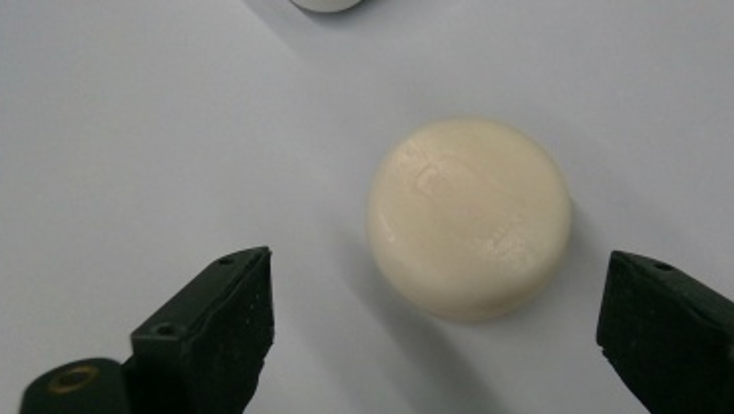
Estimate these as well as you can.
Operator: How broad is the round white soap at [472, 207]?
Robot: My estimate is 61 mm.
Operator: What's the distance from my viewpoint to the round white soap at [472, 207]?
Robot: 131 mm from the camera.
